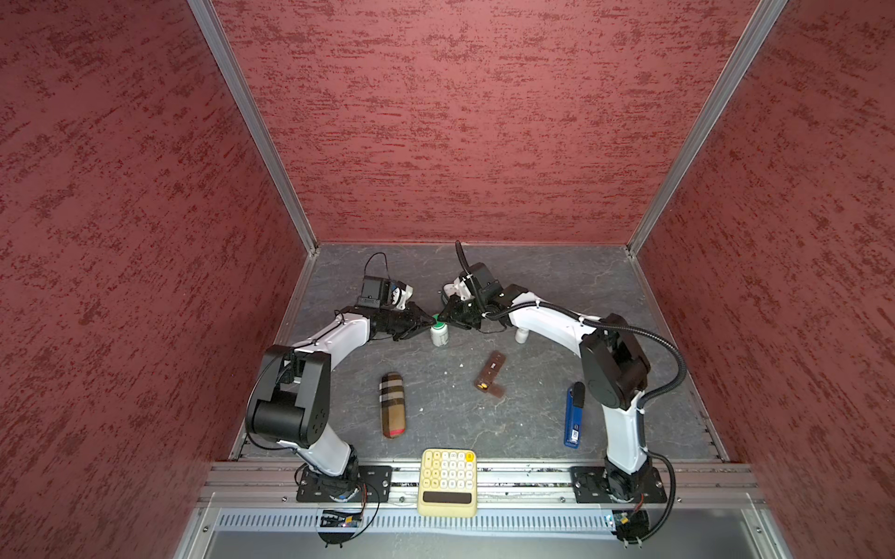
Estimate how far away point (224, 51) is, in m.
0.77
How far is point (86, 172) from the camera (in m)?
0.51
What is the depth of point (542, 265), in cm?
118.1
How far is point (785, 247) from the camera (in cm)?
69.6
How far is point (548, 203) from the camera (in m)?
1.12
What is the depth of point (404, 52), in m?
0.78
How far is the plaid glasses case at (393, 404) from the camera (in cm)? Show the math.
True span ~ 15.9 cm
Edge pixels: (391, 371), (395, 437)
Apparent span = sqrt((395 - 391)**2 + (437 - 371)**2) = 66 px
Focal length ~ 340 px
Distance from the camera = focal length * true span / apparent span = 340 * 15.9 / 66 = 81.9 cm
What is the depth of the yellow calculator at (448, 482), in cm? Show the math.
True span ~ 12.9 cm
Edge pixels: (418, 482), (477, 482)
Apparent span = 477 - 418 = 59 px
Distance from the camera = focal length * true span / apparent span = 340 * 12.9 / 59 = 74.3 cm
